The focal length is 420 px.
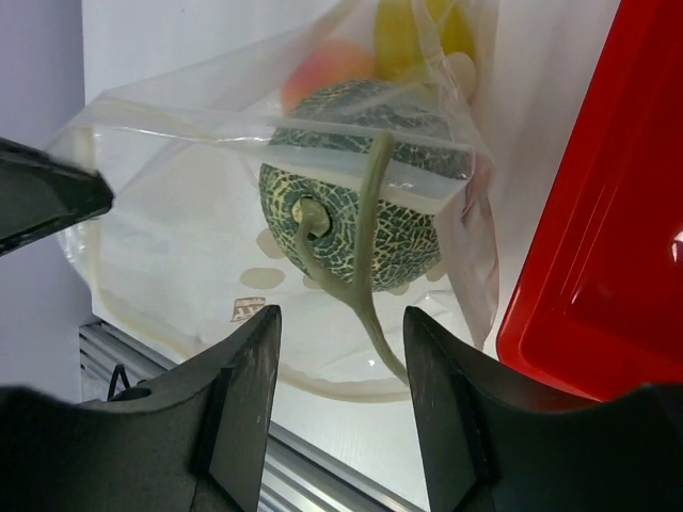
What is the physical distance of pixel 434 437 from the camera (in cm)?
10.0

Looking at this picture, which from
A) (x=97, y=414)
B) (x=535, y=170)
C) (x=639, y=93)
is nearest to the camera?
(x=97, y=414)

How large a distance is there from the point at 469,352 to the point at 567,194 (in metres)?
0.128

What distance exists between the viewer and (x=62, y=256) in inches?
26.59

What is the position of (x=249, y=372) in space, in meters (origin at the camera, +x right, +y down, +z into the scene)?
(-0.023, 0.027, 0.099)

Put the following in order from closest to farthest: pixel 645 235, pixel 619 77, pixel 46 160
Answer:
pixel 46 160
pixel 619 77
pixel 645 235

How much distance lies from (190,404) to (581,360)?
22.2cm

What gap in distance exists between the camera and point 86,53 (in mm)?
605

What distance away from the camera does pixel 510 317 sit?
210mm

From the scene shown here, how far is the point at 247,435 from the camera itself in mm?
97

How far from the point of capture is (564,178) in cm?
19.0

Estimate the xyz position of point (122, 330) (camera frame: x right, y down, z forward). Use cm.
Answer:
(-35.4, 11.0, 65.6)

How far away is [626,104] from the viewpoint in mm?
180

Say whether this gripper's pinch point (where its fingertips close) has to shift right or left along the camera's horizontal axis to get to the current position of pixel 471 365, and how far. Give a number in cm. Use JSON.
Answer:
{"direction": "right", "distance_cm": 2.9}

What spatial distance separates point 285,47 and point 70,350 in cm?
64.6

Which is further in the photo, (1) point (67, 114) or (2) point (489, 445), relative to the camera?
(1) point (67, 114)

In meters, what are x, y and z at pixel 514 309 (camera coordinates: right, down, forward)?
(0.085, 0.025, 0.208)

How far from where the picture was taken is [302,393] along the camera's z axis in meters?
0.416

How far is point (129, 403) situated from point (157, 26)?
1.829 ft

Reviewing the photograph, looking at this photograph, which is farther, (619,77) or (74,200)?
(619,77)

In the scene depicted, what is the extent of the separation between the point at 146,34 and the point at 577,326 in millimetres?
563

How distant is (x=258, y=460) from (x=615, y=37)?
0.209m

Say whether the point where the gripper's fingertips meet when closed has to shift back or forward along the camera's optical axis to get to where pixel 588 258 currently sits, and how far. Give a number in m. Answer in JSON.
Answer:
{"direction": "forward", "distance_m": 0.102}

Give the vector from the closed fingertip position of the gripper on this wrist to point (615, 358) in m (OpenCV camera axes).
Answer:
(0.157, 0.037, 0.089)

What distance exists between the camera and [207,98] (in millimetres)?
435

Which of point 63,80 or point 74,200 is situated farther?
point 63,80

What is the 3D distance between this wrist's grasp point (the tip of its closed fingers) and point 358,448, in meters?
0.281
